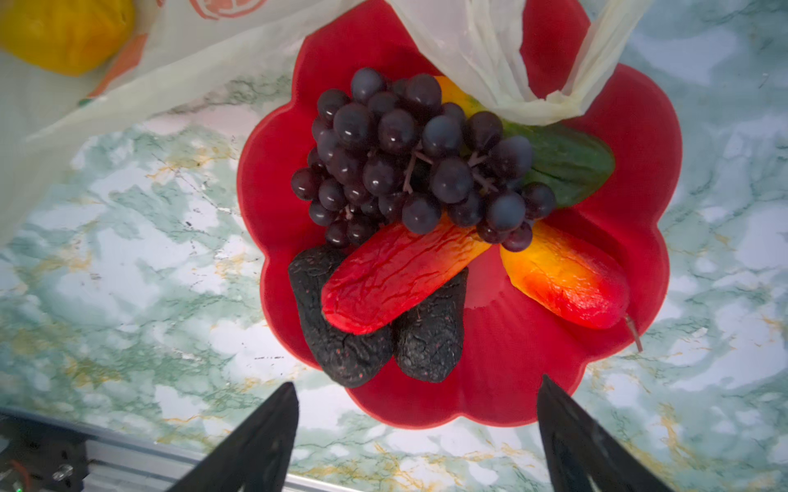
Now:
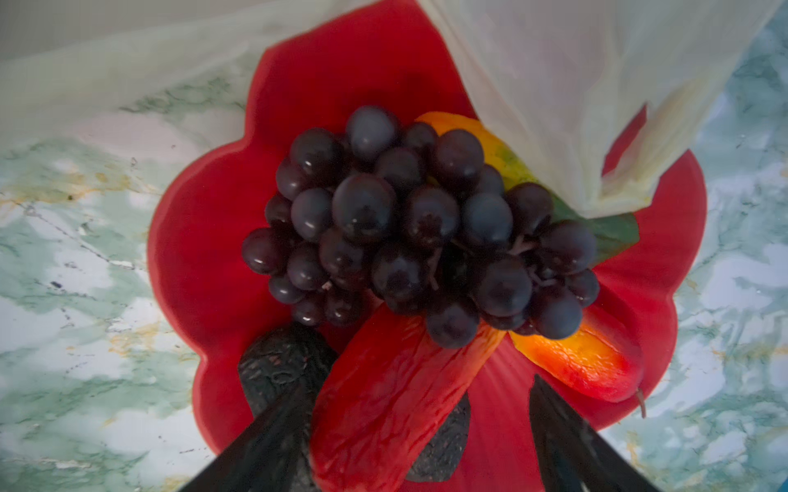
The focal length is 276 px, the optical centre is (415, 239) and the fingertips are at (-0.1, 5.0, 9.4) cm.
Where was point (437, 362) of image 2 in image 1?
[413, 248]
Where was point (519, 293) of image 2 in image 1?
[461, 181]
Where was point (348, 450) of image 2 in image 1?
[342, 289]
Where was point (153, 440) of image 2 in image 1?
[238, 346]
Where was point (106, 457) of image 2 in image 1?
[210, 354]
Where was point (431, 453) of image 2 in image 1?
[425, 349]
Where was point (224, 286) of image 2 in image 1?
[281, 212]
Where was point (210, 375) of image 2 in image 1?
[270, 273]
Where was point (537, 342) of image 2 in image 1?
[524, 268]
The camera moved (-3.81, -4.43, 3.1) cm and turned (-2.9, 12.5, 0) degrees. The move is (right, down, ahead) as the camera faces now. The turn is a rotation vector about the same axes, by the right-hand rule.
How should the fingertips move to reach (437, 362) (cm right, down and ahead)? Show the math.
In image 1: (413, 248)
Lens distortion: small
Corrected for the turn = (413, 248) rotated by (2.9, -12.5, 0) degrees = (352, 234)
Shift in y = 234 - 362 = -128 px
Pixels from centre = 234 - 239 = -5 px
Depth = (focal length × move down - pixels from centre × move ahead) / shift = (276 × (-4.43) - (-5) × 3.1) / (-128) = (-1222.68 - (-15.5)) / (-128) = -1207.18 / (-128) = 9.4 cm
Right of the camera ≈ 0.7 cm
Down from the camera ≈ 3.9 cm
Offset = (right, down, depth) - fingertips = (0.7, 3.9, 9.4) - (-0.1, 5.0, 9.4) = (0.8, -1.1, 0.0) cm
Between the fingers? maybe
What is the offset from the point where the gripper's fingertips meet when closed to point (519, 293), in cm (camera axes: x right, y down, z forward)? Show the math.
In image 1: (461, 181)
Lens distortion: small
Corrected for the turn = (461, 181) rotated by (2.9, -12.5, 0) degrees = (401, 167)
Shift in y = 167 - 293 = -126 px
Pixels from centre = 167 - 239 = -72 px
Depth = (focal length × move down - pixels from centre × move ahead) / shift = (276 × (-4.43) - (-72) × 3.1) / (-126) = (-1222.68 - (-223.2)) / (-126) = -999.48 / (-126) = 7.9 cm
Right of the camera = (x - centre x) × depth / focal length = (519 - 415) × 7.9 / 276 = 3.0 cm
Down from the camera = (y - centre y) × depth / focal length = (293 - 239) × 7.9 / 276 = 1.5 cm
Offset = (right, down, depth) - fingertips = (3.0, 1.5, 7.9) - (-0.1, 5.0, 9.4) = (3.1, -3.5, -1.5) cm
Between the fingers? no
